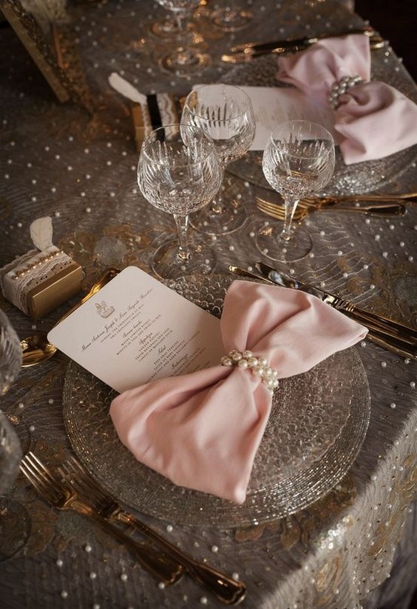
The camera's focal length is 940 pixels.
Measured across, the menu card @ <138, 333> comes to 12.7 cm.
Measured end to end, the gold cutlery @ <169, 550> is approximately 21.4 cm.
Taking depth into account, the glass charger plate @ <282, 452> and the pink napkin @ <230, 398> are 7.7 cm apart.
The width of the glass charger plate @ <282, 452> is 29.4 cm.
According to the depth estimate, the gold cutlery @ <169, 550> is 88.8 cm from the camera.
